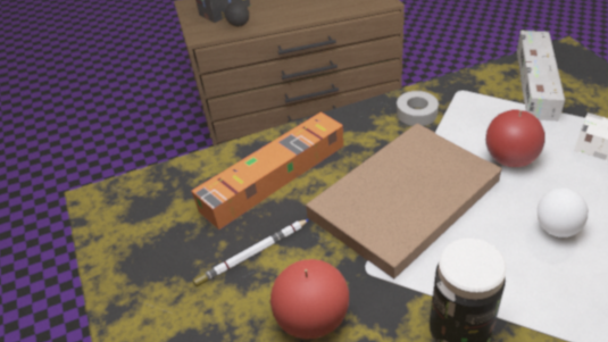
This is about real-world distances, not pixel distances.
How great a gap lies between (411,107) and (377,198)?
0.725ft

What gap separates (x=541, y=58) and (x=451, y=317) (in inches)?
20.13

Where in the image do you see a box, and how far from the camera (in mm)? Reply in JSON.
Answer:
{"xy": [540, 76], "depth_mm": 792}

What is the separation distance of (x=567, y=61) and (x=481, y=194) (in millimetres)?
371

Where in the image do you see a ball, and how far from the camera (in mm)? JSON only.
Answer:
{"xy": [563, 211], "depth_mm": 586}

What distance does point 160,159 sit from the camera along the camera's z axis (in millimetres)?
1867

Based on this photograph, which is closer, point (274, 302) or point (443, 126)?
point (274, 302)

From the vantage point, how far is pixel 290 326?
20.86 inches

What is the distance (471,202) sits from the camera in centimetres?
66.0

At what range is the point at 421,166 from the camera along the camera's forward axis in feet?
2.288

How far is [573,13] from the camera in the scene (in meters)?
2.368

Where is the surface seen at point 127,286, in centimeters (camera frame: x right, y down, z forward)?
(-18.8, 12.6, 63.7)

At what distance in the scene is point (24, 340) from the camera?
1.422 meters

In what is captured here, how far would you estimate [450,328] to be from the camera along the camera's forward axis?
0.500m

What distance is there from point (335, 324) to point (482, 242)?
16.0 centimetres

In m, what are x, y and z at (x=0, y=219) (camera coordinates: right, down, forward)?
(-0.853, 0.141, 1.731)

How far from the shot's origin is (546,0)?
2468 millimetres
